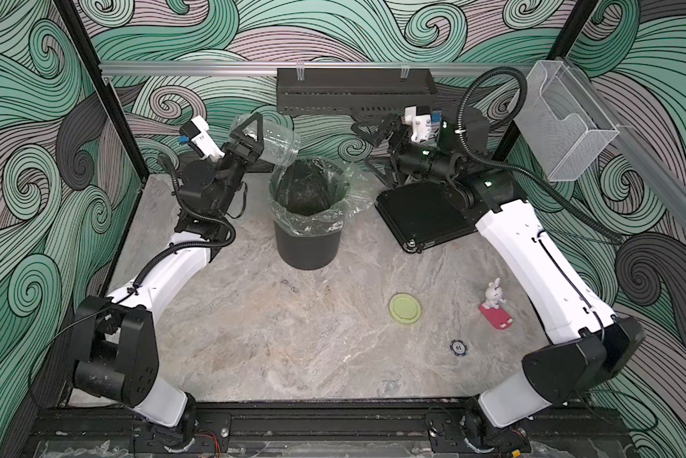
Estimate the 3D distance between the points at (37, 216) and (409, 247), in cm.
89.7
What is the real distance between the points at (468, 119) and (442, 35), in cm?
52.2
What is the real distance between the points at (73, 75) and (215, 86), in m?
0.350
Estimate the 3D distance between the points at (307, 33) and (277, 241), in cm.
55.2
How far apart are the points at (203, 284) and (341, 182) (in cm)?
46.0
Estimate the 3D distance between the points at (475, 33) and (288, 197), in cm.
63.5
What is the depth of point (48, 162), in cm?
81.6
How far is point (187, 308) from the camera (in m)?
0.930
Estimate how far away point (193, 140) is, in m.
0.672
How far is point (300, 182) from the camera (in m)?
0.981
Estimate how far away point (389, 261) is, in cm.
102.3
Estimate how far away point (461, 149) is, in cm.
53.2
